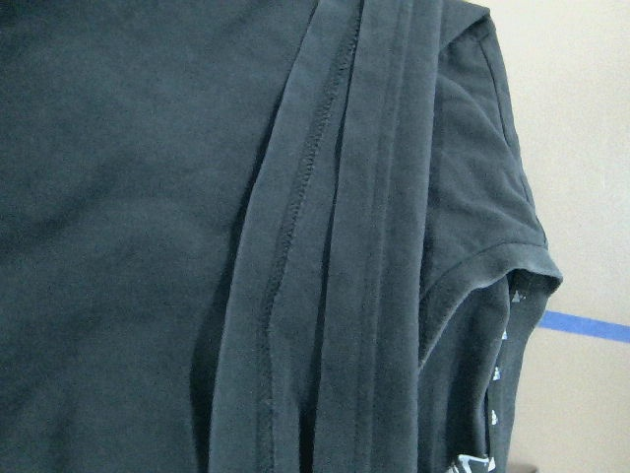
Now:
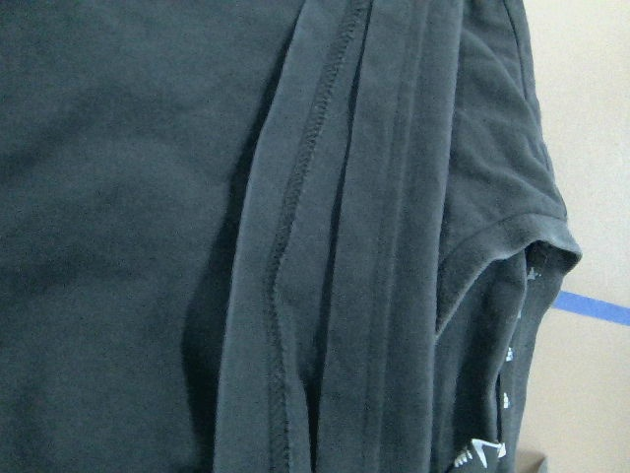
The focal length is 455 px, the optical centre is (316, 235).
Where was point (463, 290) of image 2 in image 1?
[445, 318]
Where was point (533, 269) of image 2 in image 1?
[517, 292]
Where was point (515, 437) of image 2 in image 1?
[505, 450]
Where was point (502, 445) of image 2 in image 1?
[490, 460]
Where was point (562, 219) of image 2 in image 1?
[542, 245]
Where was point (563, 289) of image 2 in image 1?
[549, 309]
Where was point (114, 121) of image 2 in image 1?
[129, 186]
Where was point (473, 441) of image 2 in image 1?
[460, 457]
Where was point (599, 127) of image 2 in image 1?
[581, 153]
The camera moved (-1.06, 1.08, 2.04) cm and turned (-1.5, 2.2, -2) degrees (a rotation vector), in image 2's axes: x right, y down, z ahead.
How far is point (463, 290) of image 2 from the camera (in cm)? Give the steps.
Match in image 1: (445, 318)
Lens distortion: small
With the camera's turn undone = (445, 318) rotated by (1.5, -2.2, 2) degrees = (423, 309)
Disparity in x = 423 - 463 = -40 px
Pixels from centre = 423 - 316 = 107 px
Depth = (focal length × move right - pixels from centre × move ahead) / disparity = (455 × (-1.06) - 107 × 2.04) / (-40) = (-482.3 - 218.28) / (-40) = -700.58 / (-40) = 17.5 cm
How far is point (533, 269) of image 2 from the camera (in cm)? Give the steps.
Match in image 1: (517, 292)
Lens distortion: small
With the camera's turn undone = (517, 292) rotated by (1.5, -2.2, 2) degrees = (494, 286)
Disparity in x = 494 - 533 = -39 px
Pixels from centre = 494 - 316 = 178 px
Depth = (focal length × move right - pixels from centre × move ahead) / disparity = (455 × (-1.06) - 178 × 2.04) / (-39) = (-482.3 - 363.12) / (-39) = -845.42 / (-39) = 21.7 cm
